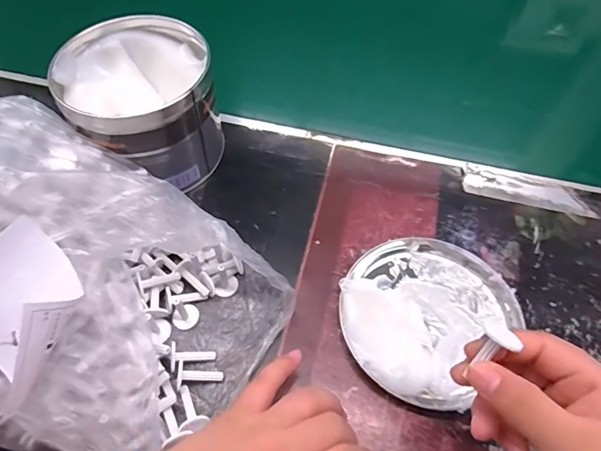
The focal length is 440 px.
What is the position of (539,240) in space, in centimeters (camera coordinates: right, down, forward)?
(19.8, 1.3, 38.8)

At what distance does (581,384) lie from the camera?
0.222m

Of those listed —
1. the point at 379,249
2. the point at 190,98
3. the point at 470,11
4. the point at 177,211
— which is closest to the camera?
the point at 177,211

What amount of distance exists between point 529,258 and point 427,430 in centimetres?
16.7

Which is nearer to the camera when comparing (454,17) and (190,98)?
(190,98)

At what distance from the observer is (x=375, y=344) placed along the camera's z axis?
1.030 feet

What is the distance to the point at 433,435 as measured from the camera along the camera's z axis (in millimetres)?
301

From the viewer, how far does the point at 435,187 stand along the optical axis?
0.414m

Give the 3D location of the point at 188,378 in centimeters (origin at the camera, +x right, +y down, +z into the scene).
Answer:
(-7.7, 10.5, 30.1)

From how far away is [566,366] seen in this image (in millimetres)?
227

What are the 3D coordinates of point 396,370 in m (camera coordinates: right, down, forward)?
(0.064, 0.097, 0.305)

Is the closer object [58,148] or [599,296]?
[58,148]

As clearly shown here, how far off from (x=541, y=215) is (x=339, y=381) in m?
0.231

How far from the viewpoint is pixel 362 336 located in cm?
31.9

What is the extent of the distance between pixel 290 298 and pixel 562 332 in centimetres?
20.2

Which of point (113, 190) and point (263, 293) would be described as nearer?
point (113, 190)

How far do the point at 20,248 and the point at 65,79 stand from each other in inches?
6.45

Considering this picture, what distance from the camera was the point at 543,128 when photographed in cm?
91.3

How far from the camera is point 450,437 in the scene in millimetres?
301

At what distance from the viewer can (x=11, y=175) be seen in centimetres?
26.1

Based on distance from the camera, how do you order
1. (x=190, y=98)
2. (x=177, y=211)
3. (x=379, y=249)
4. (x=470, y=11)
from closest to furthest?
(x=177, y=211) → (x=190, y=98) → (x=379, y=249) → (x=470, y=11)

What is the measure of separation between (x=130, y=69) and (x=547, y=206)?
1.280ft

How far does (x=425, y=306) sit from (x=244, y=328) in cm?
13.9
